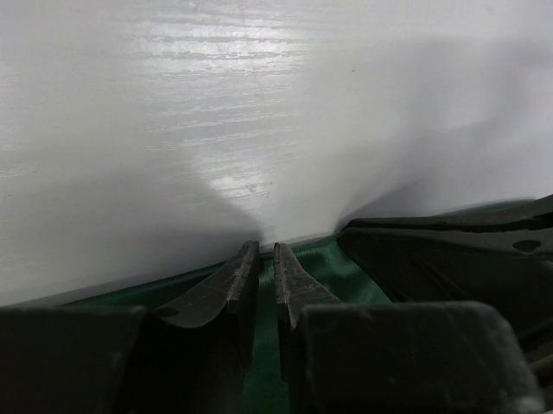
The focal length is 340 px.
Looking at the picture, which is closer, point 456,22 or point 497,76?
point 456,22

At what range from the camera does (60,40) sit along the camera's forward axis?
9.0cm

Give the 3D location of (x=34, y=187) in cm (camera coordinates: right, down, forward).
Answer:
(-7.3, -0.7, 10.0)

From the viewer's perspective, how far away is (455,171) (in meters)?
0.217

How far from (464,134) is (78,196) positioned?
20.8 centimetres

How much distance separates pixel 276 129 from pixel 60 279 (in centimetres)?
9.5

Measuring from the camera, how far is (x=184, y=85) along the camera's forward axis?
0.366 feet

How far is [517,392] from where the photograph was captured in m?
0.029

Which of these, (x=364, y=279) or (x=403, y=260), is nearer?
(x=403, y=260)

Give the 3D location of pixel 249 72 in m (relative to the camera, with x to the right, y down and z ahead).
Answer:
(-0.011, -0.050, 0.121)

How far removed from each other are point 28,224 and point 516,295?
172 millimetres

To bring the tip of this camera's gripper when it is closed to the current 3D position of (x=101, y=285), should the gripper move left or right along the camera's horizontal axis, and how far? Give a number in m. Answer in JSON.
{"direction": "left", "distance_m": 0.059}

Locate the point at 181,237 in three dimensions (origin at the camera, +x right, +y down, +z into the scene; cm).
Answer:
(-3.8, 1.0, 13.2)

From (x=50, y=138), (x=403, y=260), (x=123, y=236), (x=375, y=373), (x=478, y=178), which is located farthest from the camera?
(x=478, y=178)

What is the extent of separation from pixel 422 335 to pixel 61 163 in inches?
4.29

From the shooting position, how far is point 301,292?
0.094 metres

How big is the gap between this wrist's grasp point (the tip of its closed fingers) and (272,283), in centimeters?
2.1

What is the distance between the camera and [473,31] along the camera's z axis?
175 mm

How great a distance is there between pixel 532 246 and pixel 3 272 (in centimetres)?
18.4

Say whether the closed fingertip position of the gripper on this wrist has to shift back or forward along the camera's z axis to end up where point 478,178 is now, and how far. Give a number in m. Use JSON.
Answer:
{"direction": "forward", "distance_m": 0.087}

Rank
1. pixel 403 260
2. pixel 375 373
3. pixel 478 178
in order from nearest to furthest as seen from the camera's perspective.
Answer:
pixel 375 373 → pixel 403 260 → pixel 478 178

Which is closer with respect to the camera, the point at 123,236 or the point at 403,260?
the point at 123,236

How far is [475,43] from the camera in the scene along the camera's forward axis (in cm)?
17.9

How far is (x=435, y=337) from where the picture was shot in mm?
32

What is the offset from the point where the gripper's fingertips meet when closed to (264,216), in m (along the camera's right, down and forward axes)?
(0.000, -0.014, 0.000)

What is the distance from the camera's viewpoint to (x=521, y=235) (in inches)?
5.31

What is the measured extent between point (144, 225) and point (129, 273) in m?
0.020
